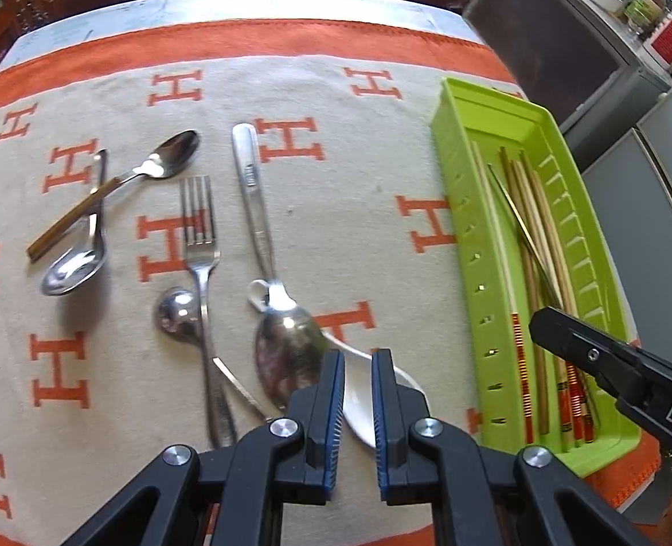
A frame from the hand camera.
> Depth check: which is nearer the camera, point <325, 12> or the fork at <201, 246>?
The fork at <201, 246>
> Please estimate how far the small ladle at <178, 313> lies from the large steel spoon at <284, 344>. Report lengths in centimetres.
6.4 cm
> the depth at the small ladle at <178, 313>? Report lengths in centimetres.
18.4 cm
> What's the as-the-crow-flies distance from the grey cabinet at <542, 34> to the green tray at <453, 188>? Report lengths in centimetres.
73.6 cm
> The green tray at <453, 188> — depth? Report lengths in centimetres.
24.1 cm
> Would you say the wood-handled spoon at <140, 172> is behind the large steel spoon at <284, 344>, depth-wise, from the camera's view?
Yes
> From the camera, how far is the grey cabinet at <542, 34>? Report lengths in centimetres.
59.1 cm
